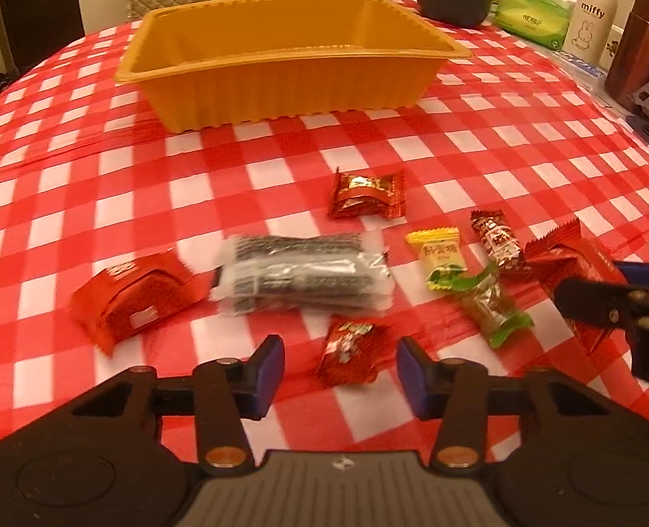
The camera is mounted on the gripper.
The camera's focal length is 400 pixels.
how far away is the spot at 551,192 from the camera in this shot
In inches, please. about 10.7 in
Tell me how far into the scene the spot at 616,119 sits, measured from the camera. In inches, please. about 14.7 in
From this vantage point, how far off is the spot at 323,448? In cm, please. about 15.5 cm
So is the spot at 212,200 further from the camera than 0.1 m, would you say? yes
